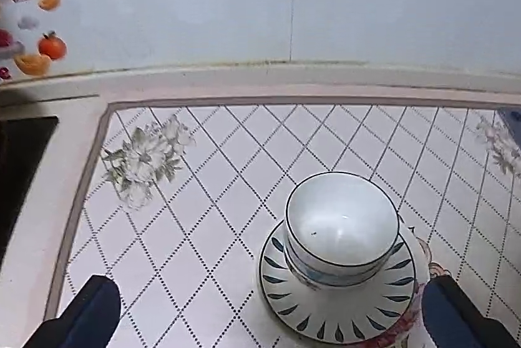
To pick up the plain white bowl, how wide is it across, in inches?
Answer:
About 4.5 in, judging by the image.
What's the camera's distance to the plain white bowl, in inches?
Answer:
The plain white bowl sits about 16.2 in away.
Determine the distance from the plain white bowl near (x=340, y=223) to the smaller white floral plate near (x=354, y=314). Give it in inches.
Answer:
4.2 in or so.
